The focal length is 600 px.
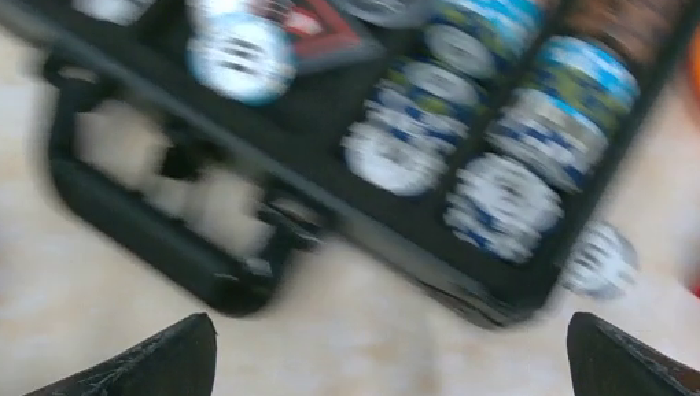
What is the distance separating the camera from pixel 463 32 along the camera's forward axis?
263mm

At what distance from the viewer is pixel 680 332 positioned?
0.859 ft

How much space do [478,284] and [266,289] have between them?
92mm

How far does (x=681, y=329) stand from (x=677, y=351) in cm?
1.1

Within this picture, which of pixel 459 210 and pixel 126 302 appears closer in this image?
pixel 459 210

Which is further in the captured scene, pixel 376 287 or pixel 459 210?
pixel 376 287

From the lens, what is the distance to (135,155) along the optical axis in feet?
1.032

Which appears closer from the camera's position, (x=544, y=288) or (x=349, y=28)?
(x=544, y=288)

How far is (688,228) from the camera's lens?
0.280 m

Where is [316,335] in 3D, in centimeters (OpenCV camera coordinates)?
(-1.5, 6.4, 27.3)

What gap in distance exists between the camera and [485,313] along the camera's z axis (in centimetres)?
23.7

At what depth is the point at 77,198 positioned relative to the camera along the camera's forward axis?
0.284 meters

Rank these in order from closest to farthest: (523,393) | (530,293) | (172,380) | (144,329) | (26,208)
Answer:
(172,380) → (530,293) → (523,393) → (144,329) → (26,208)

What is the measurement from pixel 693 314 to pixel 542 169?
0.111 metres

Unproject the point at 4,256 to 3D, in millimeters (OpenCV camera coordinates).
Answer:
(-164, 29, 299)

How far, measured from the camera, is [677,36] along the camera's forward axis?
0.260m

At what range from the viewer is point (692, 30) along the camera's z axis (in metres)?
0.264

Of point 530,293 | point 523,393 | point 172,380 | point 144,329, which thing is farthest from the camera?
point 144,329

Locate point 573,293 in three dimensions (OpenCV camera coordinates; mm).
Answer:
(107, 46, 273)

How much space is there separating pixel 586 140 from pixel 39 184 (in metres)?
0.263

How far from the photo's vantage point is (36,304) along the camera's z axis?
28.8 cm
